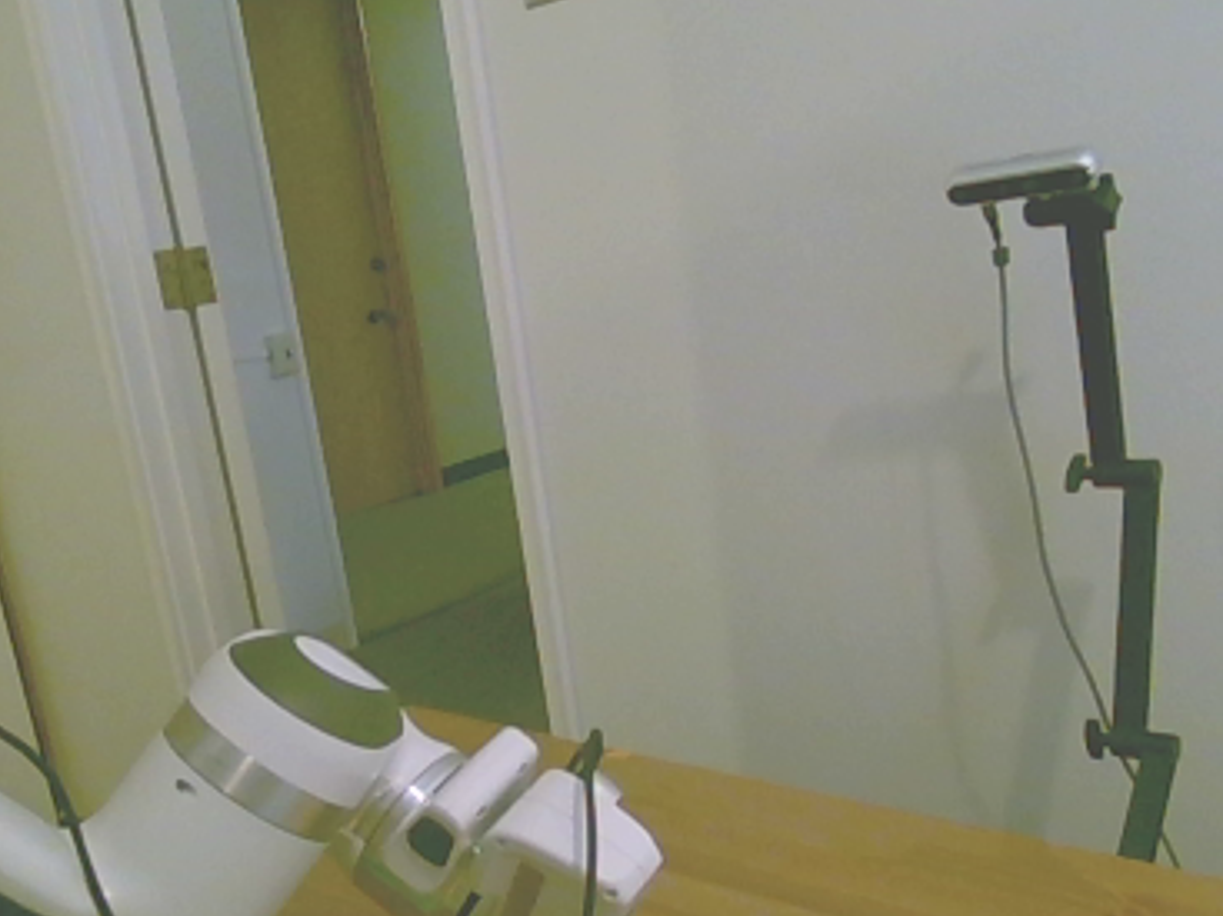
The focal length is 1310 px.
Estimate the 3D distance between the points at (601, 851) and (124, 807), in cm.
21.4
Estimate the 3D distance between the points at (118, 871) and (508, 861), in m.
0.174
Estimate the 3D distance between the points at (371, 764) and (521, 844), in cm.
7.8
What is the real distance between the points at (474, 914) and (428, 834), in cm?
5.6
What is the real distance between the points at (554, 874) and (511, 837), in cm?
2.8
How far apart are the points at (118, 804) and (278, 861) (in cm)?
7.8
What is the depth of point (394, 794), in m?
0.653
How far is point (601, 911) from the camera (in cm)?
59.8
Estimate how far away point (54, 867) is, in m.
0.550
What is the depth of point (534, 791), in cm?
61.1
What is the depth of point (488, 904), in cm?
65.7
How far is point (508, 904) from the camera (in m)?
0.650
